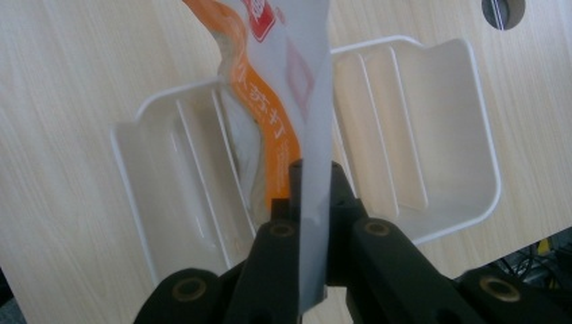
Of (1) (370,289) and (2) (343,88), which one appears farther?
(2) (343,88)

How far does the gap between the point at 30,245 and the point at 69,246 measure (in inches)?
1.18

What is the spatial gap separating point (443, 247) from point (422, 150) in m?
0.13

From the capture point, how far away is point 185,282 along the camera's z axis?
0.06 meters

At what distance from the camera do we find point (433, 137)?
0.759 feet

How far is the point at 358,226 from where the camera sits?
0.244 feet

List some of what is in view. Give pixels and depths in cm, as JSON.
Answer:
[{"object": "white tray", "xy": [474, 135], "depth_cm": 20.6}]

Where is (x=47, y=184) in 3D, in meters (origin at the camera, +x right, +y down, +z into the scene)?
(-0.199, 0.019, 0.244)

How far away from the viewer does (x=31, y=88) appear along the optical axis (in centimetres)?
23.8

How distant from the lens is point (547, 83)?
0.31 meters

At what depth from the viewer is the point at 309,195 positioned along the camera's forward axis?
77 mm

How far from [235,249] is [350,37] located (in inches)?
8.80

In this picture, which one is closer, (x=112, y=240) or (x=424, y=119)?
(x=424, y=119)

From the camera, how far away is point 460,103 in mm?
208

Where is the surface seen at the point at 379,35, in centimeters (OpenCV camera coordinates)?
(9.0, -12.0, 27.9)

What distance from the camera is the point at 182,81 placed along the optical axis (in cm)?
25.4

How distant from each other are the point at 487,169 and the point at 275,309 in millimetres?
211
